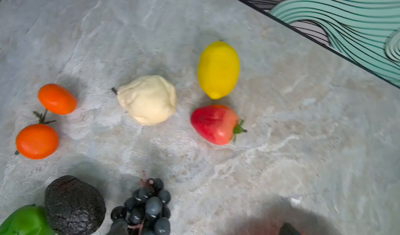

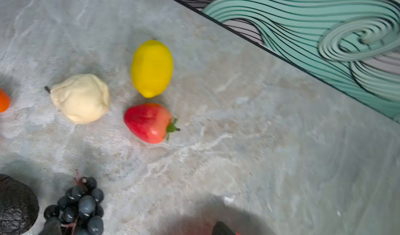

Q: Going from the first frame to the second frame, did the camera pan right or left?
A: right
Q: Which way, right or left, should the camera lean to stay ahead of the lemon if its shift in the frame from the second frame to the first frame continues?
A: right
